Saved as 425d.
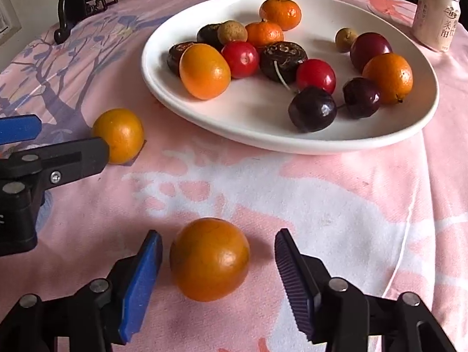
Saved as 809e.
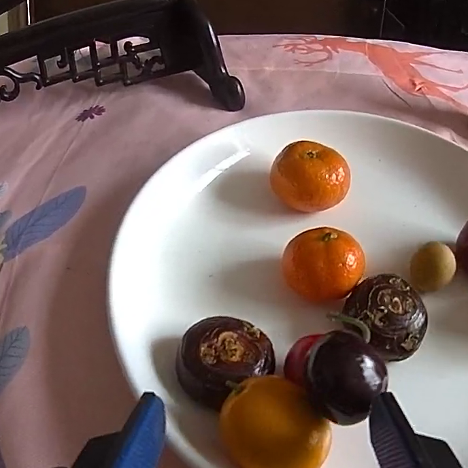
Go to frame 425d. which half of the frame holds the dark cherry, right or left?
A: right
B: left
A
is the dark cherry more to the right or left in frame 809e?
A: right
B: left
A
